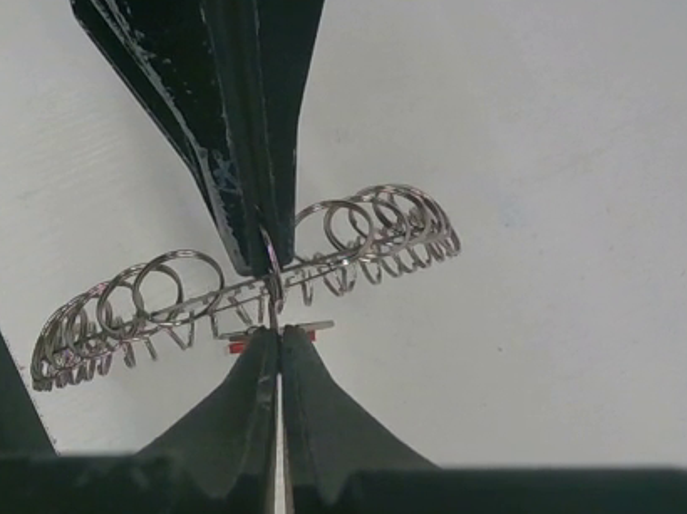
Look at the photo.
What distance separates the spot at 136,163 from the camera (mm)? 375 millimeters
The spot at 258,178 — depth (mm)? 135 millimeters
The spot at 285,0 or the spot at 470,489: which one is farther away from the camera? the spot at 285,0
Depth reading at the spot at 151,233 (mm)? 371 millimeters
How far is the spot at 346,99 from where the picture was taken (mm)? 408 millimeters
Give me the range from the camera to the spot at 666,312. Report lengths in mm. 438 millimeters
